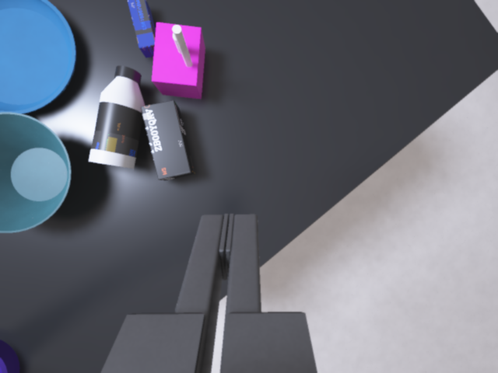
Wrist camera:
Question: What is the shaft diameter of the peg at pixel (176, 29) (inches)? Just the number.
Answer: 0.3

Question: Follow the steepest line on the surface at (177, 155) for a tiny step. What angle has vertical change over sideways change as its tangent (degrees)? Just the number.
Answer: 0

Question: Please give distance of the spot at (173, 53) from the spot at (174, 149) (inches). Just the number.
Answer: 4.7

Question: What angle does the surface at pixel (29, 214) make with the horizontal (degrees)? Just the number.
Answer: 54

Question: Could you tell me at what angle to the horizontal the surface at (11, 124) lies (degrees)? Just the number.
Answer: 56

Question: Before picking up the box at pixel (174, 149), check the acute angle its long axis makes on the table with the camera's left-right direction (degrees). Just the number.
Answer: 77

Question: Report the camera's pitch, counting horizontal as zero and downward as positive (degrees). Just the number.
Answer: 86

